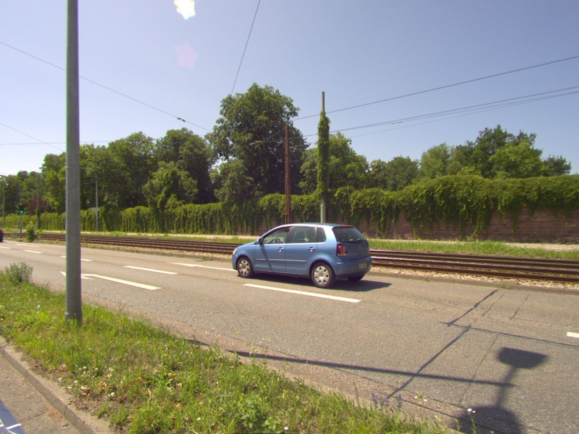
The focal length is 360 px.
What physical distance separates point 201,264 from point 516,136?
68121 mm

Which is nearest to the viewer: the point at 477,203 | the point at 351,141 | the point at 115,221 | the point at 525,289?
the point at 525,289

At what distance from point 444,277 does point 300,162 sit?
91.3 ft

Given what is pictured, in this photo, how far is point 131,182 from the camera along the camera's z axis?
167ft

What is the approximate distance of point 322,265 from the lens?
802cm

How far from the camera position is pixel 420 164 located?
67.7 m

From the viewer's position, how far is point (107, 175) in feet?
151

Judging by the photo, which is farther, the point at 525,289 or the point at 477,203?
the point at 477,203

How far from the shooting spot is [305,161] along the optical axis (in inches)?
1455

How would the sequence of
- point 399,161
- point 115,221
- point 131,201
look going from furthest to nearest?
point 399,161 > point 131,201 > point 115,221

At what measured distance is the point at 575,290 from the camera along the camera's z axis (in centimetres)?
746

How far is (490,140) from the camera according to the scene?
65851mm

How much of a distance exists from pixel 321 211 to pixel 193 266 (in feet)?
49.5

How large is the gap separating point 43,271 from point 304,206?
748 inches

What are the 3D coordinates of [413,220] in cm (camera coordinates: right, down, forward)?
(756, 23, 2267)

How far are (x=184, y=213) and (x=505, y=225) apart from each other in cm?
2771

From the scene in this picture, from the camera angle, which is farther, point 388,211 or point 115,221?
point 115,221

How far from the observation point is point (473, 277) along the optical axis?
9.33 meters

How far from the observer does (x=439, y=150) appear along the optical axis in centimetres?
7028

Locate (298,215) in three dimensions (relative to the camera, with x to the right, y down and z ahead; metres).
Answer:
(0.68, -0.14, 27.89)

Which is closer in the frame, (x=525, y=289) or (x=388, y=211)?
(x=525, y=289)

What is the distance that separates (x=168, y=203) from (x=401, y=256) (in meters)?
34.4

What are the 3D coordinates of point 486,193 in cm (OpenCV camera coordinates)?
(1057, -125, 2004)
